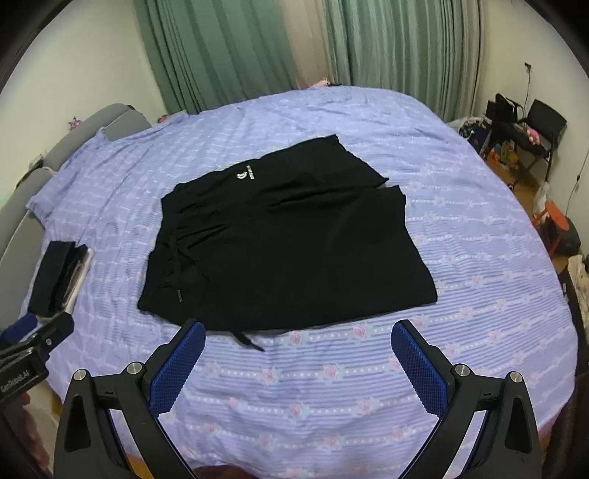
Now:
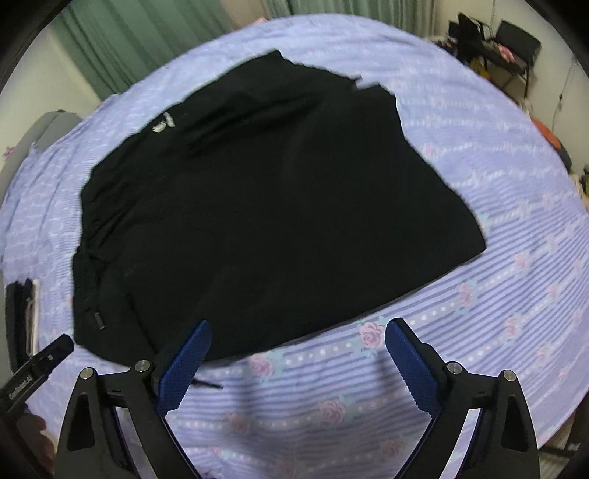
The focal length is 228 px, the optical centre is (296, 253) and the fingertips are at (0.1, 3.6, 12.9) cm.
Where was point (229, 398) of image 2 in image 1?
[267, 358]
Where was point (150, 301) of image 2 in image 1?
[231, 291]
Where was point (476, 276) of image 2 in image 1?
[428, 314]
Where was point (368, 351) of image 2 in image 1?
[356, 340]
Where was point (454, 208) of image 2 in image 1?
[422, 274]
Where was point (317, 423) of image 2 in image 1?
[320, 378]
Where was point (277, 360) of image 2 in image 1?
[305, 336]
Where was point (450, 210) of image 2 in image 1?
[418, 276]
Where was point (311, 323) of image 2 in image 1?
[327, 317]
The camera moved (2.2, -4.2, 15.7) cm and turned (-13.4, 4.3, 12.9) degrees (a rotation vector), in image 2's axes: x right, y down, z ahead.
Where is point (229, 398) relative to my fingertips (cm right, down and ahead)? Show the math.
Same point in image 1: (267, 358)
Lens distortion: too large to triangulate
Depth ~ 15.3 cm
Right of the camera ~ -5.5 cm
Down from the camera ~ 11.9 cm
From the fingertips = (right, down, depth) - fingertips = (-5.5, 11.9, 15.3) - (0.1, 3.6, 12.9) = (-5.6, 8.3, 2.4) cm
Would the fingertips close on that exact spot? no
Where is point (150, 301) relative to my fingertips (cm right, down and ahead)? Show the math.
Same point in image 1: (231, 291)
Lens distortion: too large to triangulate
Depth ~ 18.6 cm
Right of the camera ~ -14.4 cm
Down from the camera ~ 4.7 cm
From the fingertips = (right, down, depth) - fingertips = (-14.4, 4.7, 18.6) - (0.1, 3.6, 12.9) = (-14.5, 1.1, 5.7) cm
Would the fingertips close on that exact spot? no
